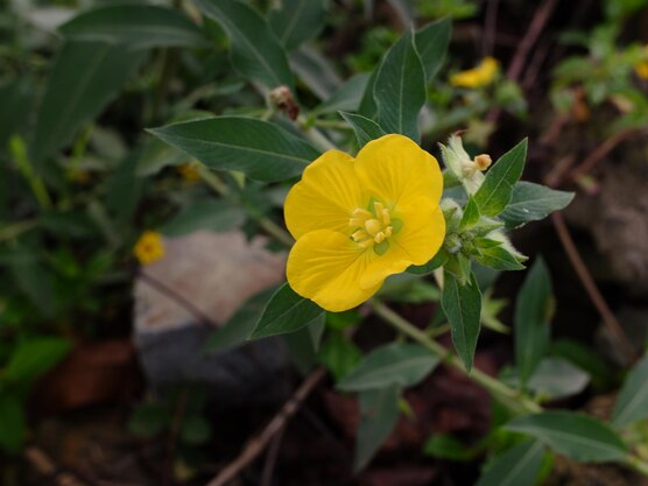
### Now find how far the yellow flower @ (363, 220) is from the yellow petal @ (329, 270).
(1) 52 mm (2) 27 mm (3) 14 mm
(3)

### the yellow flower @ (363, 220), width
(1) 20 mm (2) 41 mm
(2)

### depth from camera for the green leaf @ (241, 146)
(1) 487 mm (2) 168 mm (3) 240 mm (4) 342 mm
(3)

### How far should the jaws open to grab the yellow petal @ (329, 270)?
20 mm

